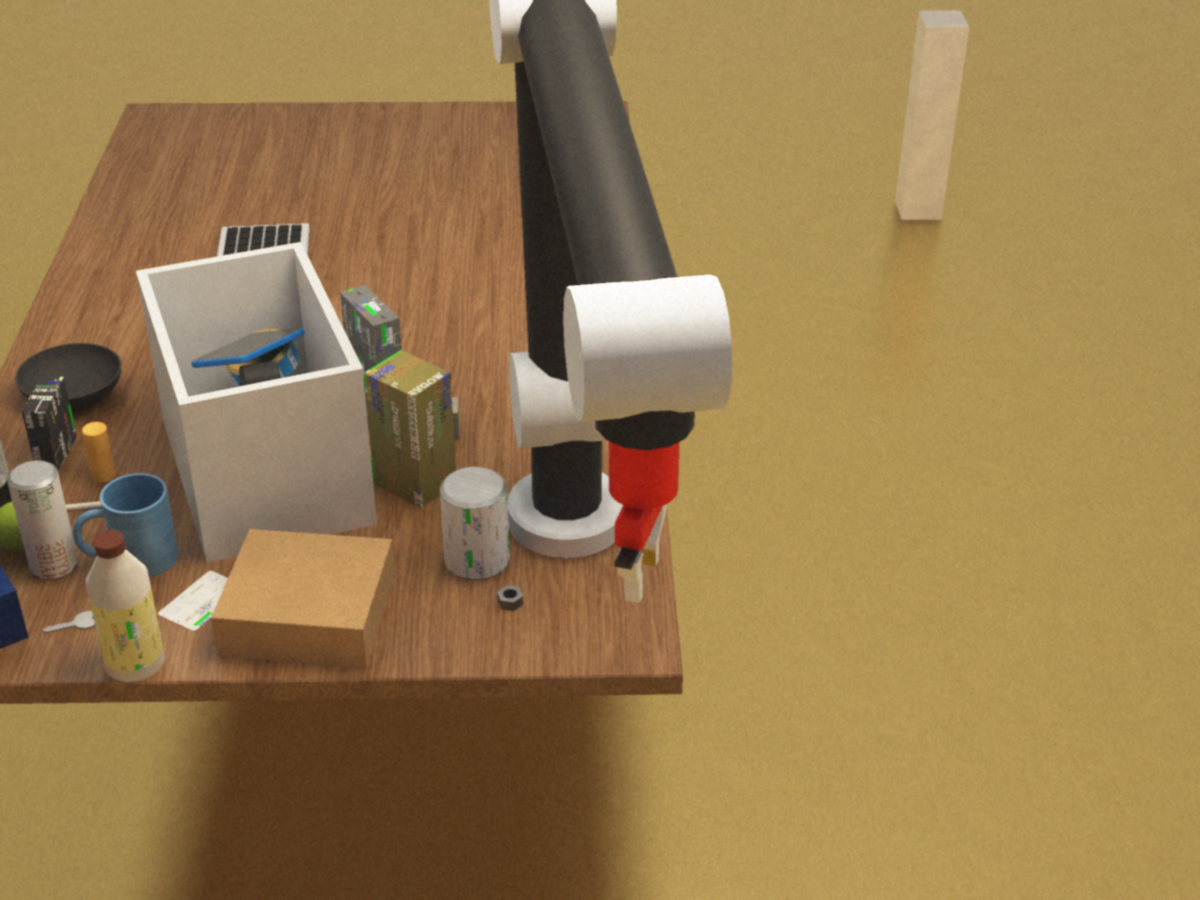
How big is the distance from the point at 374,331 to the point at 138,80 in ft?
9.20

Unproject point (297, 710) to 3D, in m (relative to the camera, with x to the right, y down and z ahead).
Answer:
(-0.473, 0.407, 2.609)

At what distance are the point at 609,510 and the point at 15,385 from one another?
83.6cm

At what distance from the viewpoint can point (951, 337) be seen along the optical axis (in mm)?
3497

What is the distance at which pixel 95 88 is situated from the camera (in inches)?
175.92

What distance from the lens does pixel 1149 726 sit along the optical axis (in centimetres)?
259.3

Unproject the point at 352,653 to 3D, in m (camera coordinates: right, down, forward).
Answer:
(-0.261, 0.214, 1.759)

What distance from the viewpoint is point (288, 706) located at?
2.62m

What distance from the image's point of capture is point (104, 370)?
220.0 cm

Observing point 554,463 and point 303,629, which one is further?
point 554,463

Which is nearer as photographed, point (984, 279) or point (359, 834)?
point (359, 834)

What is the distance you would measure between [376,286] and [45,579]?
71.7 cm

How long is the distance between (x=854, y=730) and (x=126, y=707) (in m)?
1.14

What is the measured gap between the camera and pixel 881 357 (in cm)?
343.4

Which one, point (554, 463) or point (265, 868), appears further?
point (265, 868)

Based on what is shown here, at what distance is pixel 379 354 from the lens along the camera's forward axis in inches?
80.55

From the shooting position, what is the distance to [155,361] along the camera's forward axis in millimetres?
2020
